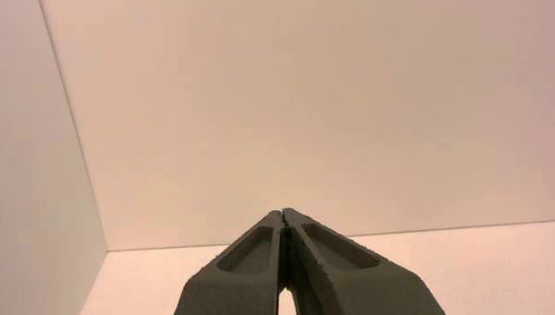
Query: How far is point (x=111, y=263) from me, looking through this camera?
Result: The depth is 63.2 cm.
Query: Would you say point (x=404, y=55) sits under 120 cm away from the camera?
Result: Yes
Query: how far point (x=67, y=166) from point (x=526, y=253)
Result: 69.3 cm or so.
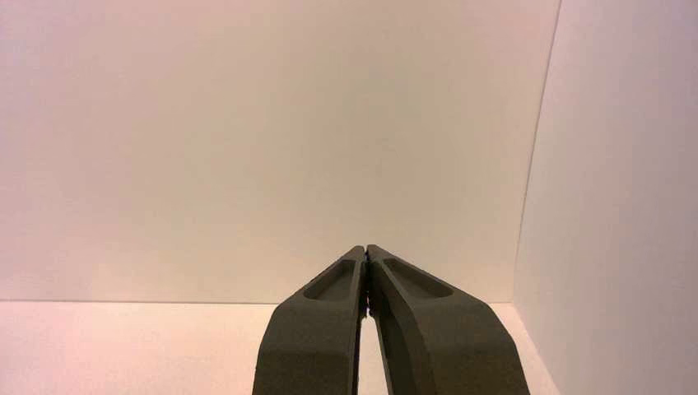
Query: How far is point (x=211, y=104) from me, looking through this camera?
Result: The depth is 55.6 cm.
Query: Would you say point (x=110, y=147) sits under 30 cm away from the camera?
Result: No
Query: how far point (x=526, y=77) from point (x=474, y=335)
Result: 55.3 cm or so.
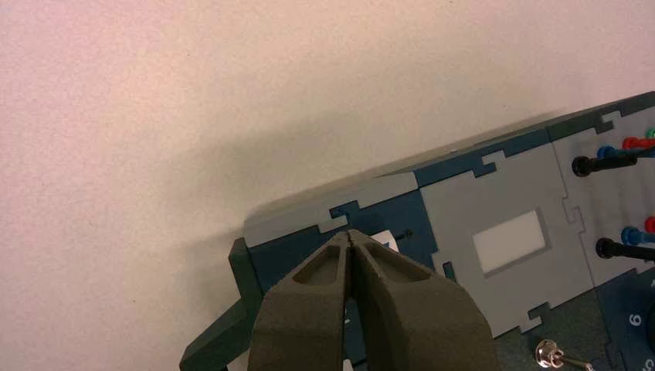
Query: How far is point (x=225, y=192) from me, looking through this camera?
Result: The depth is 25.2 cm.
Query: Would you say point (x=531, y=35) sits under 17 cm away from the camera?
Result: No
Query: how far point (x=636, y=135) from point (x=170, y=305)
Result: 34.9 cm or so.
